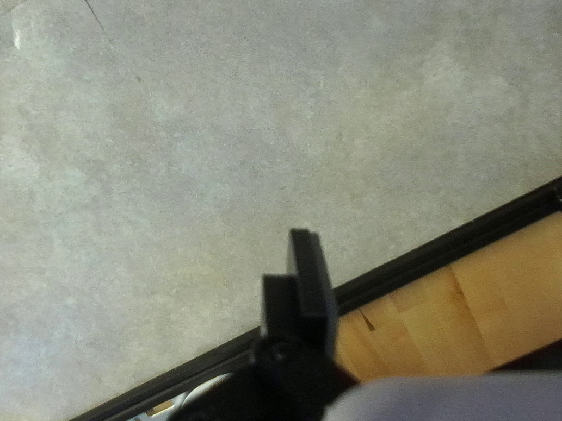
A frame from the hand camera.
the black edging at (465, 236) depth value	46.6 centimetres
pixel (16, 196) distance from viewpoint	40.9 centimetres
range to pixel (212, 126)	41.0 centimetres
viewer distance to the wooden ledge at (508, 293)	50.5 centimetres
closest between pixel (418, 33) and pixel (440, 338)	pixel (418, 33)
